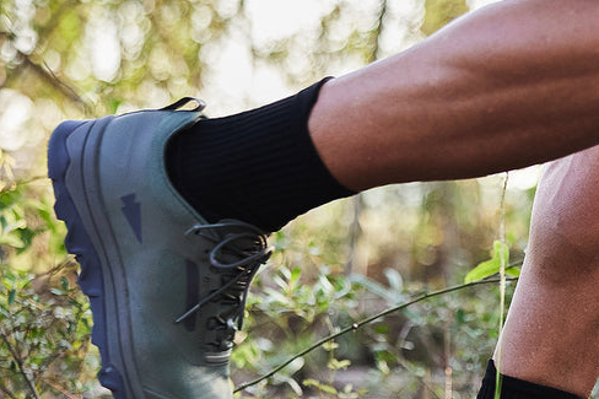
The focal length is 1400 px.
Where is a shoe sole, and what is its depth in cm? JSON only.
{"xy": [104, 289], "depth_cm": 114.6}
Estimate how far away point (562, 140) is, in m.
1.040
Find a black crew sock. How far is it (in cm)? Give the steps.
Position in the image: (254, 165)
Edges: (168, 172), (320, 160)
Apparent size = √((320 - 168)² + (172 - 160)²) = 152 px
Physical size ≈ 12.1 cm
Distance = focal length · physical size / apparent size = 1400 · 12.1 / 152 = 111.4 cm
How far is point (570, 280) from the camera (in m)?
1.247
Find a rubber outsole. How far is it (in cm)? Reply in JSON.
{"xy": [100, 307], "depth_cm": 114.7}
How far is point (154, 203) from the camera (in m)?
1.117
